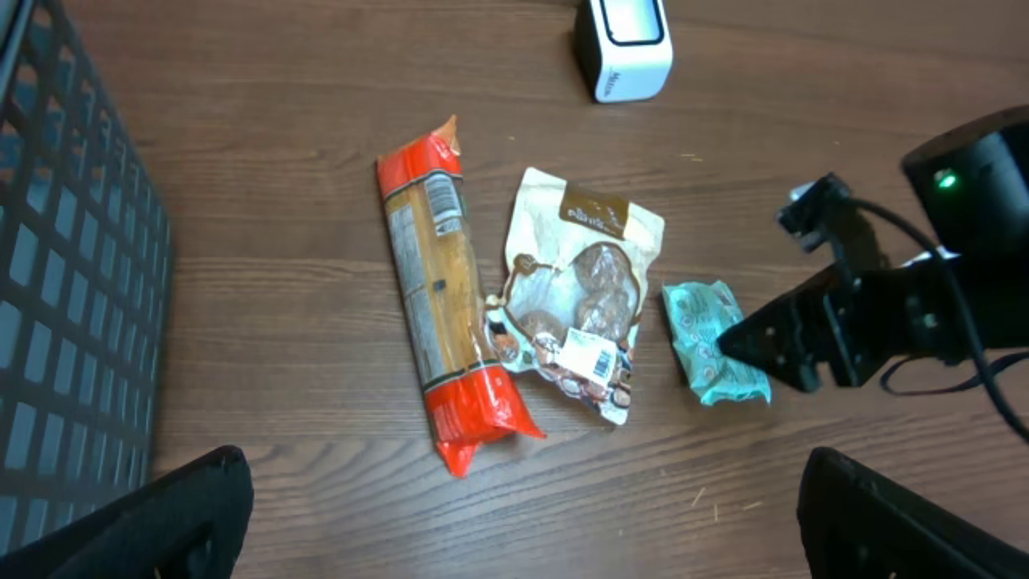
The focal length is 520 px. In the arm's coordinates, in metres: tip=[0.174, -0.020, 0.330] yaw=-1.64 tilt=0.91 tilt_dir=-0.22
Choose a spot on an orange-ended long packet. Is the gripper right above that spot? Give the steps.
Orange-ended long packet: pixel (473, 399)
Spot straight below the gripper: (425, 519)
Offset right in the image ≈ 0.026 m
Offset up in the image ≈ 0.082 m
Image right, in the arm's axes = (cos(yaw), sin(yaw)) = (cos(-1.64), sin(-1.64)) = (-0.069, -0.998)
Image up, in the arm's axes = (-sin(yaw), cos(yaw)) = (0.998, -0.069)
Move = offset right · image right + offset up · image up = 0.026 · (-0.069, -0.998) + 0.082 · (0.998, -0.069) = (0.080, -0.032) m
New position = tip + move = (0.174, -0.020) + (0.080, -0.032) = (0.254, -0.052) m
Length of the move = √(0.080² + (-0.032)²) = 0.086 m
Lined up (within 0.02 m)? 0.086 ≥ 0.02, so no
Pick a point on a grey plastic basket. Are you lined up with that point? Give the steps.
Grey plastic basket: pixel (84, 217)
Spot straight below the gripper: (425, 519)
Offset right in the image ≈ -0.195 m
Offset up in the image ≈ 0.136 m
Image right, in the arm's axes = (cos(yaw), sin(yaw)) = (cos(-1.64), sin(-1.64)) = (-0.069, -0.998)
Image up, in the arm's axes = (-sin(yaw), cos(yaw)) = (0.998, -0.069)
Move = offset right · image right + offset up · image up = -0.195 · (-0.069, -0.998) + 0.136 · (0.998, -0.069) = (0.149, 0.185) m
New position = tip + move = (0.174, -0.020) + (0.149, 0.185) = (0.323, 0.165) m
Length of the move = √(0.149² + 0.185²) = 0.238 m
Lined up (within 0.02 m)? 0.238 ≥ 0.02, so no
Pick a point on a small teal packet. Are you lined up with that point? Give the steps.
Small teal packet: pixel (701, 307)
Spot straight below the gripper: (425, 519)
Offset right in the image ≈ 0.235 m
Offset up in the image ≈ 0.182 m
Image right, in the arm's axes = (cos(yaw), sin(yaw)) = (cos(-1.64), sin(-1.64)) = (-0.069, -0.998)
Image up, in the arm's axes = (-sin(yaw), cos(yaw)) = (0.998, -0.069)
Move = offset right · image right + offset up · image up = 0.235 · (-0.069, -0.998) + 0.182 · (0.998, -0.069) = (0.165, -0.247) m
New position = tip + move = (0.174, -0.020) + (0.165, -0.247) = (0.339, -0.267) m
Length of the move = √(0.165² + (-0.247)²) = 0.297 m
Lined up (within 0.02 m)? 0.297 ≥ 0.02, so no
